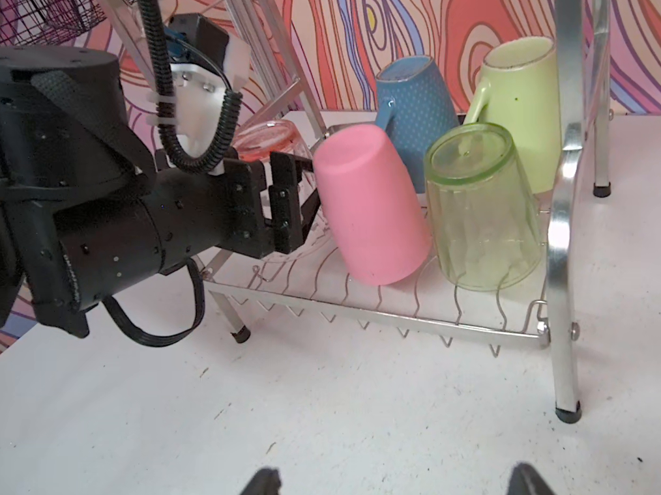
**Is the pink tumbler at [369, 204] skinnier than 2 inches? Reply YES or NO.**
NO

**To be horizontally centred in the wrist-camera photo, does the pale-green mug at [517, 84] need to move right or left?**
left

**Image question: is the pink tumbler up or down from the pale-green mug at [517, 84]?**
down

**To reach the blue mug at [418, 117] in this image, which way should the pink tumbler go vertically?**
up

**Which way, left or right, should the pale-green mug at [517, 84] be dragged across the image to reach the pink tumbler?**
left

